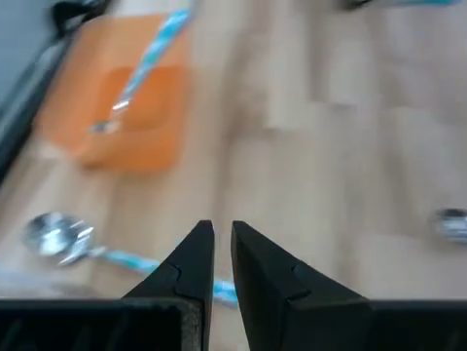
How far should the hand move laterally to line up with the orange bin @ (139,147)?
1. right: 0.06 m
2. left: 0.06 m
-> 2
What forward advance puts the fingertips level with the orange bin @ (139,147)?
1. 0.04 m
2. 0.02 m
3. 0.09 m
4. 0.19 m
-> 4
